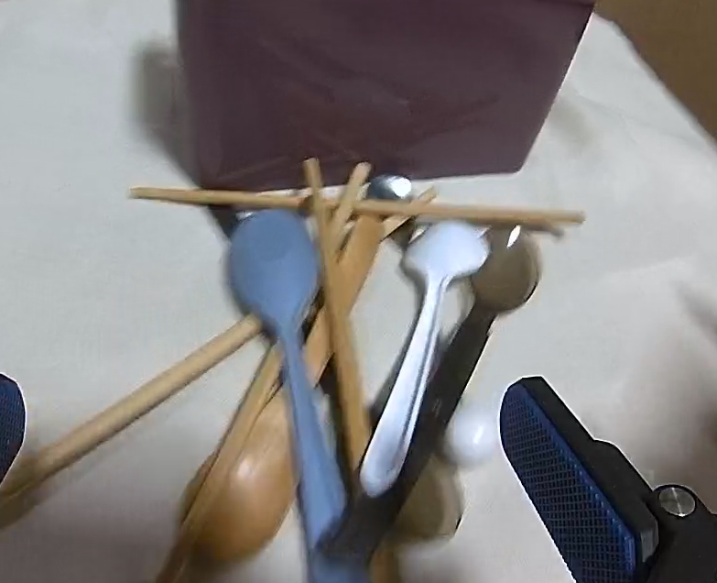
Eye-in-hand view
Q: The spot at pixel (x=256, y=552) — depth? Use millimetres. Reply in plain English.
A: Around 158 mm.
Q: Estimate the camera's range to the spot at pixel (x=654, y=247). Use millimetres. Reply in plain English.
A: Maybe 279 mm.
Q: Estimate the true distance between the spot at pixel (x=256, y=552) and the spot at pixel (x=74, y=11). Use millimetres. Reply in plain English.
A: 334 mm or so.
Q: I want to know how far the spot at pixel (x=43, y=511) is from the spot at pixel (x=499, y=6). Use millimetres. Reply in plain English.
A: Close to 244 mm.
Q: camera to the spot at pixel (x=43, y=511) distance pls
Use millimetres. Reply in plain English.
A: Looks like 146 mm.
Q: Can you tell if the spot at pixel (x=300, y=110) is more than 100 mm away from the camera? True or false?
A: True
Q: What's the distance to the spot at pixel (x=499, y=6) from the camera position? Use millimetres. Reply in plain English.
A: The spot at pixel (x=499, y=6) sits about 200 mm away.
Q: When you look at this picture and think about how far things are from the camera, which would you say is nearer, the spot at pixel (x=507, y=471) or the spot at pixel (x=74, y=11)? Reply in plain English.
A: The spot at pixel (x=507, y=471) is closest.
